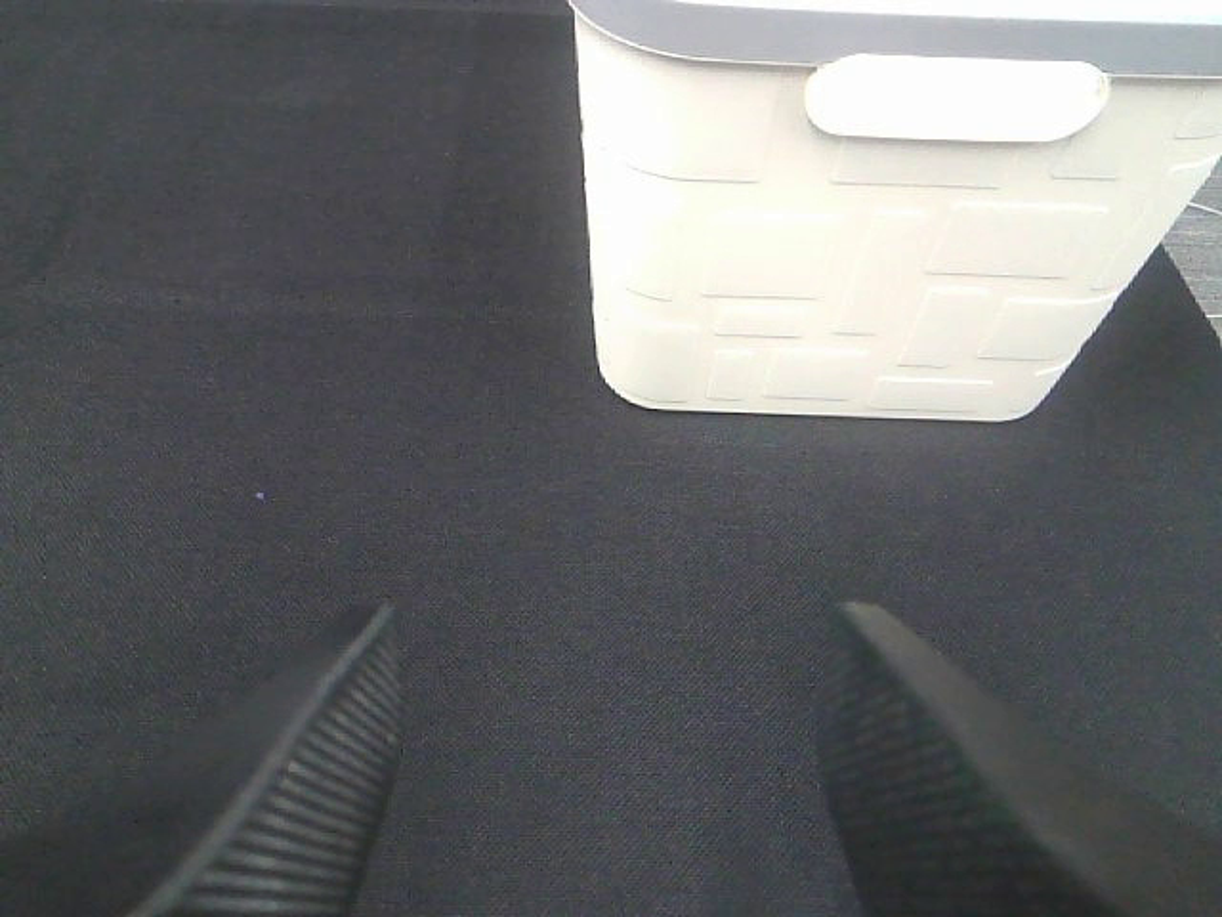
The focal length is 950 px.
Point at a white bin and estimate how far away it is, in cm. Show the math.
Location: (862, 209)
Endpoints: (587, 211), (1182, 211)
Size in the image = 1182 - 587 = 595 px
True size ≈ 21.0 cm
Depth = focal length · true size / size in the image = 950 · 21.0 / 595 = 33.5 cm
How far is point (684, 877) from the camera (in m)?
0.320
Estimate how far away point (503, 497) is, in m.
0.414
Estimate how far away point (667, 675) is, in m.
0.365
